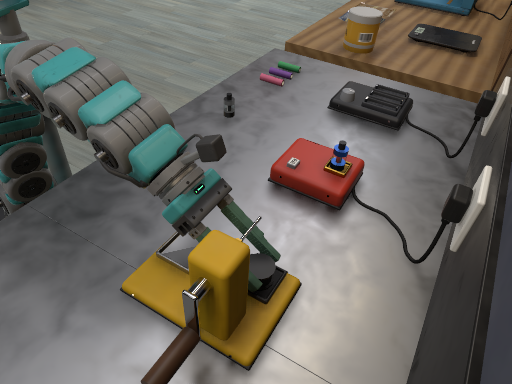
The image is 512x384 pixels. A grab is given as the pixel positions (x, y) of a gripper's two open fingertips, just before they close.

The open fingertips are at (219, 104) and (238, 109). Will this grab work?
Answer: Yes

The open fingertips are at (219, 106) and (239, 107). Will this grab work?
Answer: Yes

